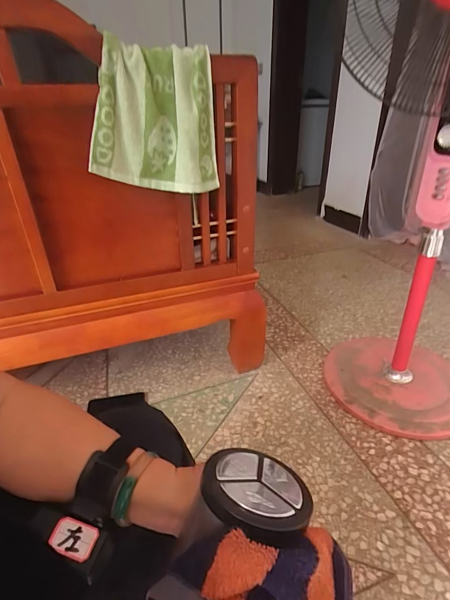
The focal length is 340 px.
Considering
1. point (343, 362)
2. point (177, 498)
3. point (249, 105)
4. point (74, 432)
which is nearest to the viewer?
point (177, 498)

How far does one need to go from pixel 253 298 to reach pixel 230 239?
179mm

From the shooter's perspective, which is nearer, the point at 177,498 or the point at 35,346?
the point at 177,498

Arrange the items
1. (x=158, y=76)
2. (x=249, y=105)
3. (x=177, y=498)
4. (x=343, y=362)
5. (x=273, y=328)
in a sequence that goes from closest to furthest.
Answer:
(x=177, y=498), (x=158, y=76), (x=249, y=105), (x=343, y=362), (x=273, y=328)

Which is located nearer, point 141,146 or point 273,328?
point 141,146

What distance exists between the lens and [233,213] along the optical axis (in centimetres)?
86.4

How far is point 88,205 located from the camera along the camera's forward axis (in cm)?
73.8

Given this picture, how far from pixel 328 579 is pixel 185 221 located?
0.728 meters

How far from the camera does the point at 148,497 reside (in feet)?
0.960

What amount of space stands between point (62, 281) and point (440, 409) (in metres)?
1.021

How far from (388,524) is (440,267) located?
1378 mm

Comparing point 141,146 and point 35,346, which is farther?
point 35,346

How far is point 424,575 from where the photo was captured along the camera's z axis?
0.610 m

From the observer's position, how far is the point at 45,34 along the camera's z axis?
59.6 centimetres

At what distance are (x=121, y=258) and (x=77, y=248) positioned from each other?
0.332 ft

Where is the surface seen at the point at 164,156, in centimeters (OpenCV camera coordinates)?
(-12.9, -30.6, 71.9)

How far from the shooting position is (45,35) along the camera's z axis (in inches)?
23.45

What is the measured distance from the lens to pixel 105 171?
26.58 inches

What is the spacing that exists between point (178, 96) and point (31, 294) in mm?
532

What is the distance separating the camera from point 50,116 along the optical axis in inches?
25.15

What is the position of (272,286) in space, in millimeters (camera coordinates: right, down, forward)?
(224, -64, 1598)

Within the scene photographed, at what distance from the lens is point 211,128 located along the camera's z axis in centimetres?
70.9

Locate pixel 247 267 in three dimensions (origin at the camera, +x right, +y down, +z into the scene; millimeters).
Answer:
(62, -89, 920)
